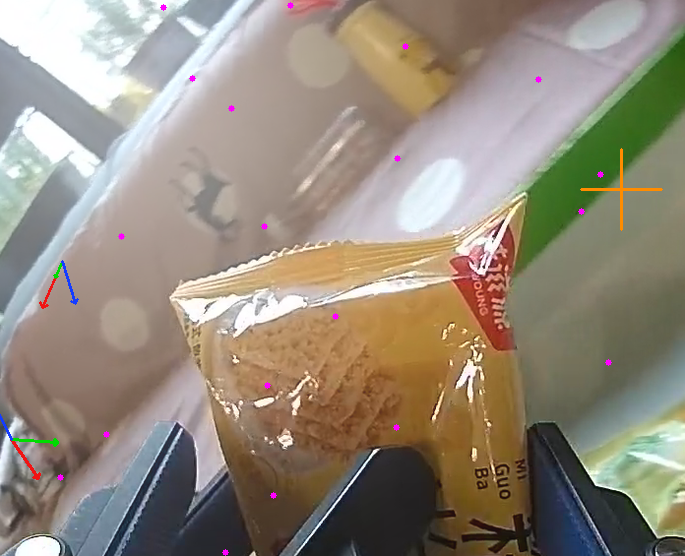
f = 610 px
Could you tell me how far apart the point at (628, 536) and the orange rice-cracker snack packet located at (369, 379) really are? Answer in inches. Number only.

2

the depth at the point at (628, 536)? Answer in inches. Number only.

3

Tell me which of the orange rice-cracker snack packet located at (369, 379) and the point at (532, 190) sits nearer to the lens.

orange rice-cracker snack packet located at (369, 379)

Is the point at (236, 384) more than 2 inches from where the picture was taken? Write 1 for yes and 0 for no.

1

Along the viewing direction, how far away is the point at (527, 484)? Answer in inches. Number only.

4

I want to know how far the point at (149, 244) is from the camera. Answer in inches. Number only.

27

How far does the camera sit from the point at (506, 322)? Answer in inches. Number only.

4

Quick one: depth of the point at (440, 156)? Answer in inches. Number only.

19

